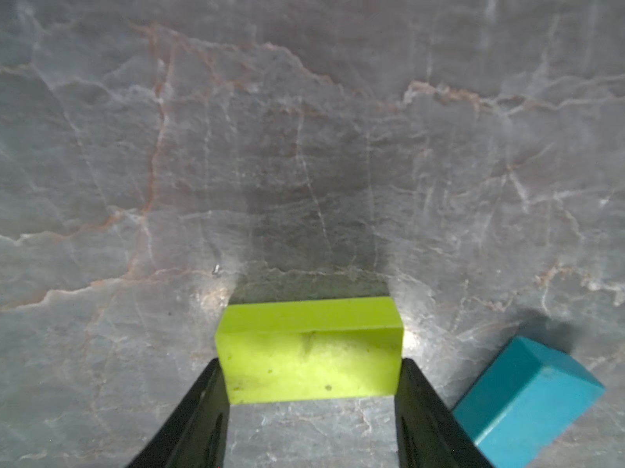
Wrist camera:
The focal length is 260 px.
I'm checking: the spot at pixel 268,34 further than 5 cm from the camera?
Yes

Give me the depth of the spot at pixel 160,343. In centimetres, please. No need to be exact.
10 cm

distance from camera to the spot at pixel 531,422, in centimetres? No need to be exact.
10 cm

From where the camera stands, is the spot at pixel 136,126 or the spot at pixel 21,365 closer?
The spot at pixel 136,126

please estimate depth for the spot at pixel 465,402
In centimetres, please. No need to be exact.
11 cm

